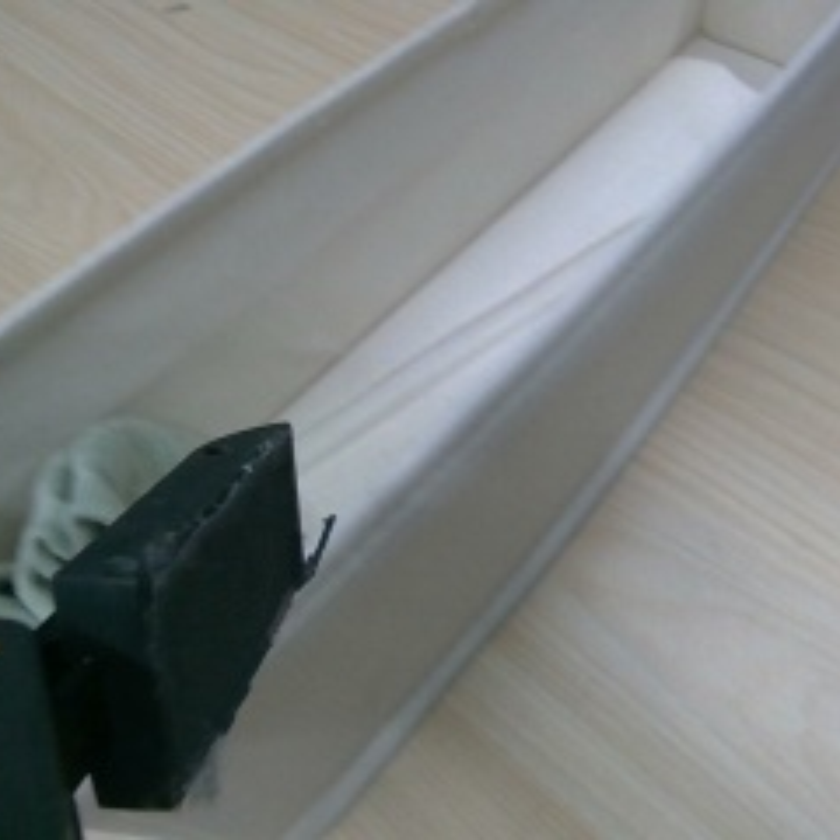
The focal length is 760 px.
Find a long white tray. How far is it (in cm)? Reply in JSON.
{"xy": [446, 278], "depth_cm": 30.5}
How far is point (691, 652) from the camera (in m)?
0.231
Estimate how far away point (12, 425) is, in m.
0.183
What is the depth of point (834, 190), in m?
0.343
